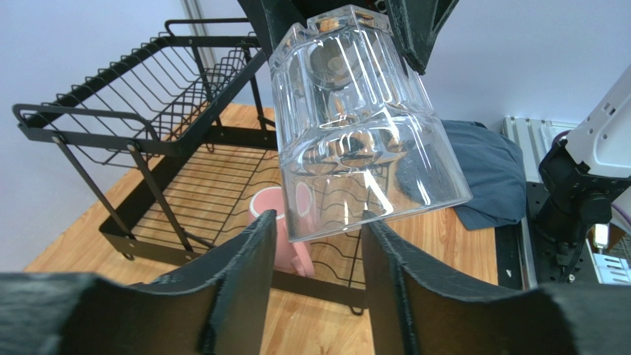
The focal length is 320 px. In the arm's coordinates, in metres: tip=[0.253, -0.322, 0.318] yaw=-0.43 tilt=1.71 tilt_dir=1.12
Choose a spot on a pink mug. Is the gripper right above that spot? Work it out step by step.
Pink mug: pixel (292, 259)
Going straight down, the gripper lands at: (318, 221)
Offset right in the picture ≈ -0.062 m
Offset up in the picture ≈ 0.137 m, ignoring height (the point only appears below the landing spot because of the viewpoint)
Picture right, in the arm's axes = (cos(yaw), sin(yaw)) = (cos(-0.43), sin(-0.43)) = (0.909, -0.417)
Picture up, in the arm's axes = (-sin(yaw), cos(yaw)) = (0.417, 0.909)
Move = offset right × picture right + offset up × picture up = -0.062 × (0.909, -0.417) + 0.137 × (0.417, 0.909) = (0.001, 0.150) m
Target = tip + move = (0.253, -0.322) + (0.001, 0.150) = (0.254, -0.172) m
Length of the move = √(0.001² + 0.150²) = 0.150 m
Lined up (within 0.02 m)? 0.150 ≥ 0.02, so no
